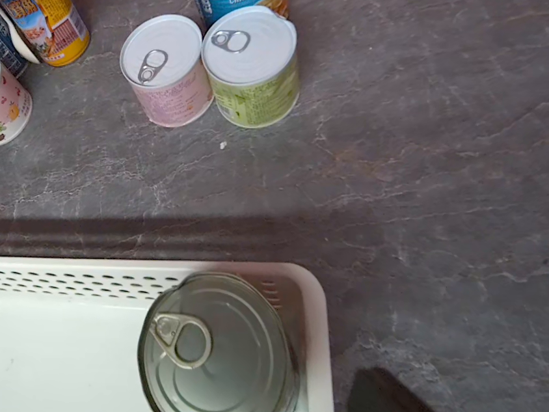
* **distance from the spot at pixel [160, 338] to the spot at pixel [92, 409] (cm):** 14.0
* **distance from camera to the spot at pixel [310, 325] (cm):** 25.3
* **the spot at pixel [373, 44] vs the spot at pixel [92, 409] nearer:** spot at pixel [92, 409]
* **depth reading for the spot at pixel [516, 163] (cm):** 36.6
